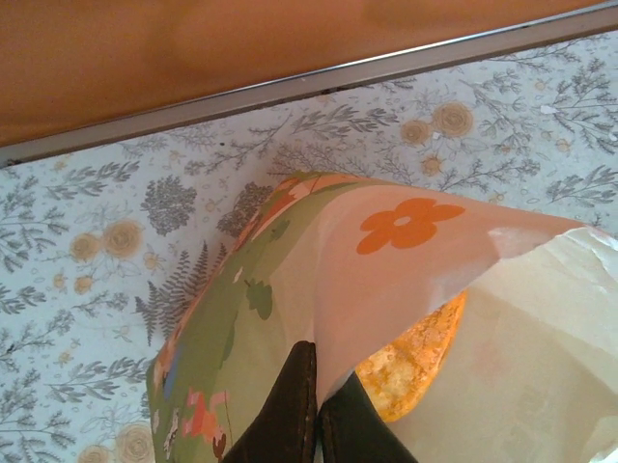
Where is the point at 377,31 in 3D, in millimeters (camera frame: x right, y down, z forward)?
(70, -208, 390)

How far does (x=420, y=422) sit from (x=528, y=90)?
0.348 meters

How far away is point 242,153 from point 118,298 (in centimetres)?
19.0

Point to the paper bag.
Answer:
[386,251]

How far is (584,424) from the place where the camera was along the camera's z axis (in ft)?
0.580

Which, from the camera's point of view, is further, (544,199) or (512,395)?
(544,199)

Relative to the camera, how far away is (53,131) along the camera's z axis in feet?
1.422

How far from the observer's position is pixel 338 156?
382 mm

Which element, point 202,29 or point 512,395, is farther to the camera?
point 202,29

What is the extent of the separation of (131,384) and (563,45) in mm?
546

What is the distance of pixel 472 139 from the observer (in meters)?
0.373

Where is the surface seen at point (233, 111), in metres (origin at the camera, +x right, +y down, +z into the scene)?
(-0.083, -0.130, 0.411)

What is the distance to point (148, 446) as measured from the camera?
0.332 m

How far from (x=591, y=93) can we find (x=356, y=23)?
0.244 m

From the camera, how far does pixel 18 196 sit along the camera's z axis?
0.406 meters

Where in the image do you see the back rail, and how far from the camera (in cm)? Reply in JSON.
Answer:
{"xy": [290, 87], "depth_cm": 41.6}

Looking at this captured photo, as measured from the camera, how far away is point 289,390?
6.8cm

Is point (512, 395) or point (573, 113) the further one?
point (573, 113)

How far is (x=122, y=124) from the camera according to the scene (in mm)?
423
